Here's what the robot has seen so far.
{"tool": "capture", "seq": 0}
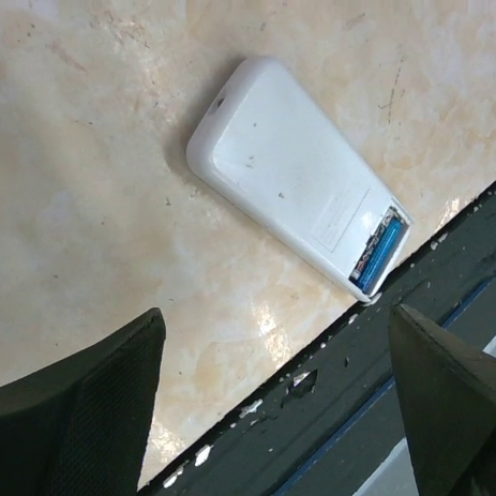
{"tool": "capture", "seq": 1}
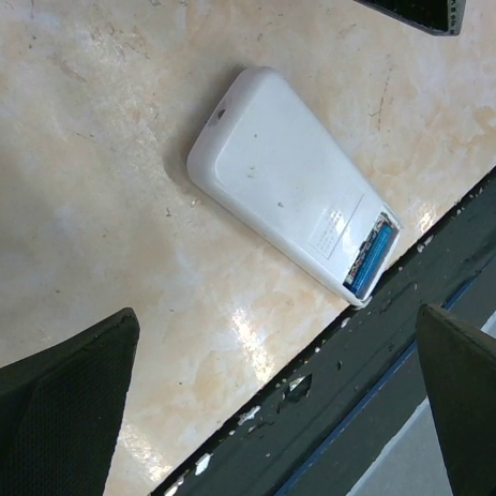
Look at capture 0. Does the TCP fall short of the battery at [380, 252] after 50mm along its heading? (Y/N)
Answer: Y
